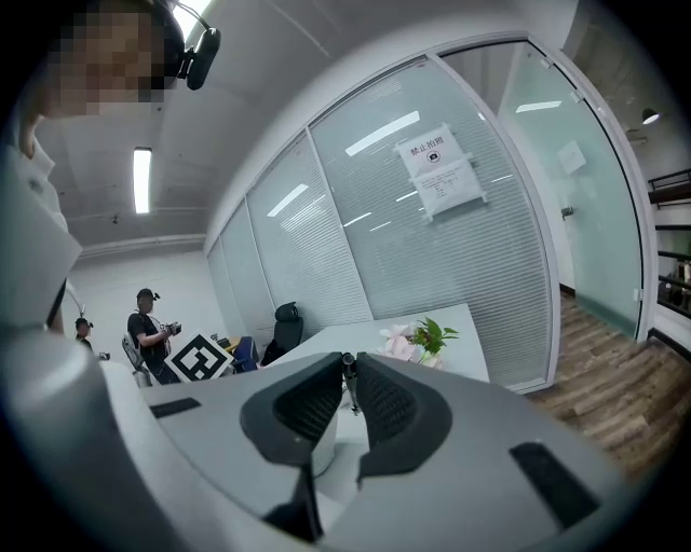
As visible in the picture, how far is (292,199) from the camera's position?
1.303m

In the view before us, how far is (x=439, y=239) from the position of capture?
81.0 centimetres

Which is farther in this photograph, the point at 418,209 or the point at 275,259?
the point at 275,259

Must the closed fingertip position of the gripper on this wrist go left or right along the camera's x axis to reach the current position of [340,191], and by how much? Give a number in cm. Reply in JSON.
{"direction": "left", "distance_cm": 5.7}

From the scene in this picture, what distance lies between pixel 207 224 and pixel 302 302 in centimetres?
286.6

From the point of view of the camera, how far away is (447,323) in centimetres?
62.9

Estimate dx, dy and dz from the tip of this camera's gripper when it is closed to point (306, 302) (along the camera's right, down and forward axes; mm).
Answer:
(-373, 200, 1274)

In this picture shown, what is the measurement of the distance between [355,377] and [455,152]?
1076 millimetres

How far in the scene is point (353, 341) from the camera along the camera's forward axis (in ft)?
2.735

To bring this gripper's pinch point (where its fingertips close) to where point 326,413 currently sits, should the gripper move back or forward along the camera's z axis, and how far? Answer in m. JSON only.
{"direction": "back", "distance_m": 0.024}

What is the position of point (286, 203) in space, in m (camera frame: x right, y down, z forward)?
(-0.566, -0.632, 1.344)

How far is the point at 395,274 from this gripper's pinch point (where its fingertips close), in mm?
902

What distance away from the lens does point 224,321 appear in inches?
109.04

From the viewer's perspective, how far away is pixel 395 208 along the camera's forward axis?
0.900 metres

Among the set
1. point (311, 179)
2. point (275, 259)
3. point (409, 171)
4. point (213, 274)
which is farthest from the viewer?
point (213, 274)

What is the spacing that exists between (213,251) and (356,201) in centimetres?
308.2

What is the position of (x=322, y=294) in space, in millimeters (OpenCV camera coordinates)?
(-217, 170, 1271)

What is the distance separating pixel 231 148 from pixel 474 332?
323.7 cm

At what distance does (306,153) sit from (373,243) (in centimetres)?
97.4

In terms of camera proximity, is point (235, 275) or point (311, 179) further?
point (235, 275)

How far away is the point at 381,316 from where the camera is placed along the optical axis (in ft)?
3.410

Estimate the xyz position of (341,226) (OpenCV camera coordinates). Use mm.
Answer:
(-55, -317, 1084)

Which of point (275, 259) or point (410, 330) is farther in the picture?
point (275, 259)

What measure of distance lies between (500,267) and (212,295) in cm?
417.6

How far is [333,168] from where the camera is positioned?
1056mm

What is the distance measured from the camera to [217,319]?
2682 millimetres

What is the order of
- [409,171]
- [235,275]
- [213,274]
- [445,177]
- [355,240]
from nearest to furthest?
1. [445,177]
2. [409,171]
3. [355,240]
4. [235,275]
5. [213,274]
